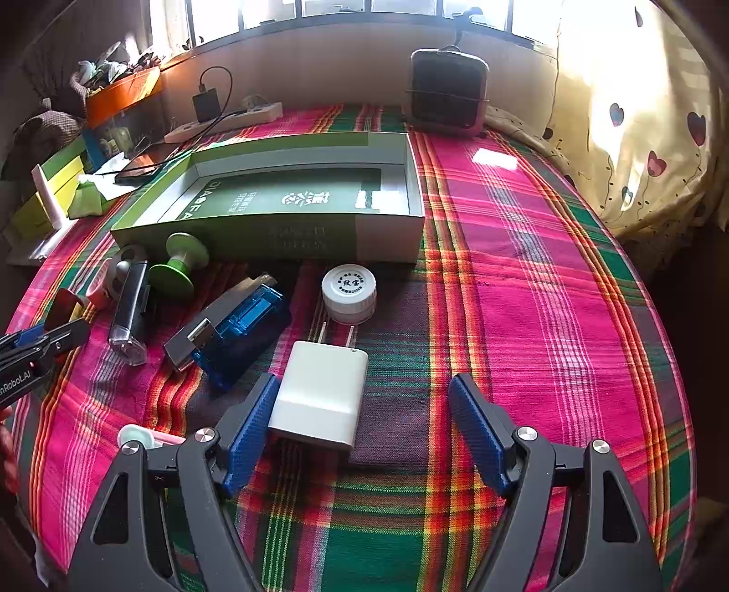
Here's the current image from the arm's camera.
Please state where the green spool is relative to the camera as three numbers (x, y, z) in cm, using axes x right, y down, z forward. (-11.0, -2.5, 14.2)
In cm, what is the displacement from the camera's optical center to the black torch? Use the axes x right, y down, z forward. (-13.2, 0.3, 11.9)
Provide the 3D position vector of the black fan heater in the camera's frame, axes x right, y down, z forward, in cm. (11.5, -29.0, 28.6)
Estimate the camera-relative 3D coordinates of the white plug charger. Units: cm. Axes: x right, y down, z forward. (-1.5, 3.4, 10.0)
